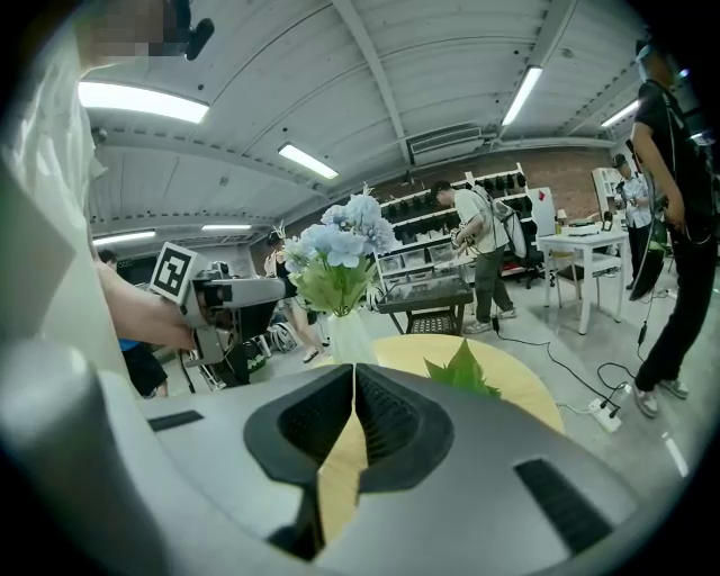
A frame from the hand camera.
Q1. Can you tell how far pixel [407, 342] is from the camera? (Unit: m) Answer in JSON.
A1. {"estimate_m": 0.510}

Q2. Depth to the vase seen at [350, 335], please. (Unit: m) Answer in JSON.
A2. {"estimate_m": 0.245}

Q3. Pixel [338, 196] and pixel [199, 295]: which of them is farther from the lens? Answer in JSON.
A3. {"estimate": "pixel [338, 196]"}

Q4. Please report the distance between the lens and pixel [269, 158]. (Unit: m) Answer in JSON.
A4. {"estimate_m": 2.093}

Q5. Checking: how far is pixel [495, 237] from my camera right now? (Unit: m) Answer in JSON.
A5. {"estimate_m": 1.208}

Q6. How much more remote from the camera is pixel [267, 218] than pixel [210, 306]? (Unit: m) Answer in JSON.
A6. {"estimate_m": 4.185}

Q7. Please determine how far apart pixel [199, 295] and the vase seen at [350, 335] are. (Unit: m) Answer in JSON.
A7. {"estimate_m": 0.211}

